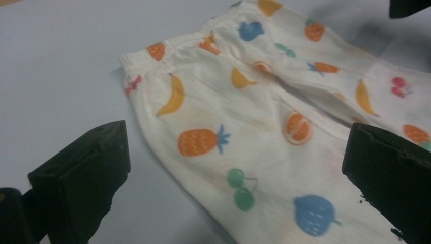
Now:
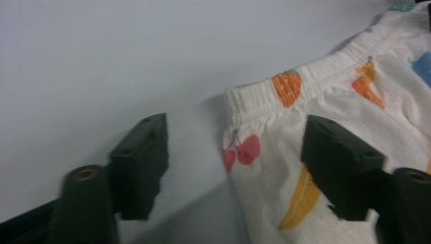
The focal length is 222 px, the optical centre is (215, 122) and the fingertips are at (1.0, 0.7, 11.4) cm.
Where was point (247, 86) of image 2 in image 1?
[131, 52]
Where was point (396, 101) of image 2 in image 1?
[225, 48]
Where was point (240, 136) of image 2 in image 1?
[132, 78]
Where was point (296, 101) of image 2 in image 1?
[163, 57]
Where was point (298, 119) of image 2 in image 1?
[166, 66]
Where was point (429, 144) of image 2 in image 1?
[248, 67]
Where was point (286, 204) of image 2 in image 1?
[161, 105]
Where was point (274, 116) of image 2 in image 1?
[151, 66]
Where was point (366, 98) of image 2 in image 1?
[207, 49]
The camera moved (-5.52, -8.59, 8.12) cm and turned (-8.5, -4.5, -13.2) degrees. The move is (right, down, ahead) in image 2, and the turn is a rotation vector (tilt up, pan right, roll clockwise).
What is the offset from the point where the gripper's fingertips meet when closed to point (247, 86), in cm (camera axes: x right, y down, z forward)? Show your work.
In image 1: (131, 52)
Lens distortion: small
Without the rotation = (131, 52) rotated by (8.5, 4.5, 13.2) degrees = (168, 0)
Parallax in y = 0 - 86 = -86 px
Pixels from centre = 0 - 122 = -122 px
Depth = (focal length * move down - pixels from centre * move ahead) / parallax = (222 * (-8.59) - (-122) * 8.12) / (-86) = (-1906.98 - (-990.64)) / (-86) = -916.34 / (-86) = 10.7 cm
Right of the camera = (x - centre x) * depth / focal length = (247 - 215) * 10.7 / 222 = 1.5 cm
Down from the camera = (y - centre y) * depth / focal length = (86 - 122) * 10.7 / 222 = -1.7 cm
Offset = (right, down, depth) - fingertips = (1.5, -1.7, 10.7) - (1.0, 0.7, 11.4) = (0.5, -2.4, -0.7) cm
If I closed now, would that point be between the fingertips? no
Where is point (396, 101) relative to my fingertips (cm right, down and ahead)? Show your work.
In image 1: (225, 48)
Lens distortion: small
Without the rotation = (225, 48) rotated by (8.5, 4.5, 13.2) degrees = (266, 15)
Parallax in x = 266 - 396 = -130 px
Pixels from centre = 266 - 215 = 51 px
Depth = (focal length * move right - pixels from centre * move ahead) / parallax = (222 * (-5.52) - 51 * 8.12) / (-130) = (-1225.44 - 414.12) / (-130) = -1639.56 / (-130) = 12.6 cm
Right of the camera = (x - centre x) * depth / focal length = (396 - 215) * 12.6 / 222 = 10.3 cm
Down from the camera = (y - centre y) * depth / focal length = (101 - 122) * 12.6 / 222 = -1.2 cm
Offset = (right, down, depth) - fingertips = (10.3, -1.2, 12.6) - (1.0, 0.7, 11.4) = (9.3, -1.9, 1.2) cm
If I closed now, would that point be between the fingertips? no
